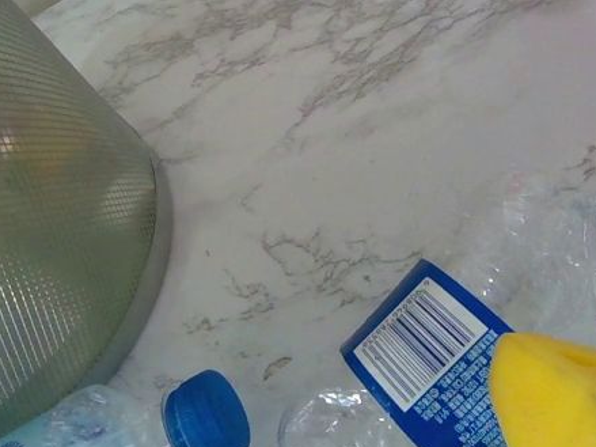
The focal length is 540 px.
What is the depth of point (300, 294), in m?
0.24
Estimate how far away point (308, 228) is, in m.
0.26
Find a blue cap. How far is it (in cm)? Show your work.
Position in the image: (202, 413)
Edges: (170, 440), (240, 404)
Span in the image = sqrt((240 - 170)^2 + (440 - 404)^2) = 79 px
Physical span ≈ 2.9 cm
Depth = focal length * physical span / span in the image = 540 * 2.9 / 79 = 19.8 cm
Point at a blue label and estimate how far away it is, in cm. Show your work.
Position in the image: (420, 353)
Edges: (401, 426), (504, 323)
Span in the image = sqrt((504 - 401)^2 + (426 - 323)^2) = 146 px
Physical span ≈ 4.0 cm
Depth = focal length * physical span / span in the image = 540 * 4.0 / 146 = 14.8 cm
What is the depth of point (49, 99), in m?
0.22
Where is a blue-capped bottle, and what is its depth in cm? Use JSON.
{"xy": [99, 434], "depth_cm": 19.7}
